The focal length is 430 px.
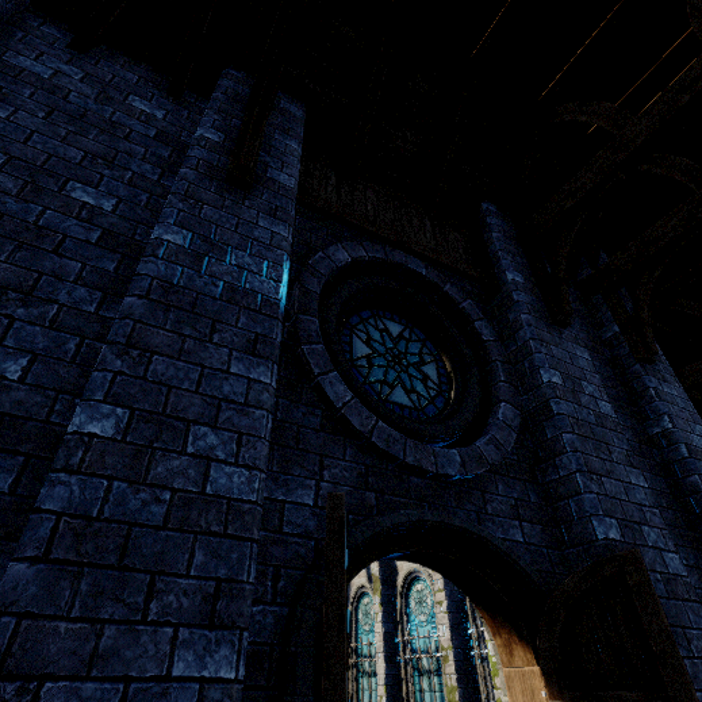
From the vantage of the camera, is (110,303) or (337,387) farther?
(337,387)

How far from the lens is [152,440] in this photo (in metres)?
2.21

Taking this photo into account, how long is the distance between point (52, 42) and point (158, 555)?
483 centimetres

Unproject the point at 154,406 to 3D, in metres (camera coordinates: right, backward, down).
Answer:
(-1.07, -2.31, 0.30)

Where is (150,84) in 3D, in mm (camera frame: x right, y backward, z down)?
(-2113, -4379, -2809)

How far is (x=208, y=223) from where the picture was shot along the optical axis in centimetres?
327

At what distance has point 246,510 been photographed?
227 cm

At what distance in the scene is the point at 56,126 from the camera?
11.2ft

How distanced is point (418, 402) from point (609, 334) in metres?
3.74

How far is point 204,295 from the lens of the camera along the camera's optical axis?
288 centimetres

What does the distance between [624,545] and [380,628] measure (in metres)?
11.6

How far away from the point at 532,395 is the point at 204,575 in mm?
3674

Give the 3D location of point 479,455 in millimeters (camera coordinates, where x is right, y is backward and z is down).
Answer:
(1088, -3780, 883)

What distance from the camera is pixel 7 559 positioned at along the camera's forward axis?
74.9 inches

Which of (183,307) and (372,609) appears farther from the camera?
(372,609)

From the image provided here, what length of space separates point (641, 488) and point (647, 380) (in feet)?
6.70

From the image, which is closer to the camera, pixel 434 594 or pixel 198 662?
pixel 198 662

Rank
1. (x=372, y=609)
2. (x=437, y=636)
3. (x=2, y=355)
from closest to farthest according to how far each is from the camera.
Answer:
1. (x=2, y=355)
2. (x=437, y=636)
3. (x=372, y=609)

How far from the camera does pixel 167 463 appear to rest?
2188mm

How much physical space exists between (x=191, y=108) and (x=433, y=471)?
4.38 meters

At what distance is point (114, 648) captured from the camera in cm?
172

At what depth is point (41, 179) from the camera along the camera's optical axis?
10.1 ft

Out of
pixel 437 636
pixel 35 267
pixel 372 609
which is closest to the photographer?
pixel 35 267
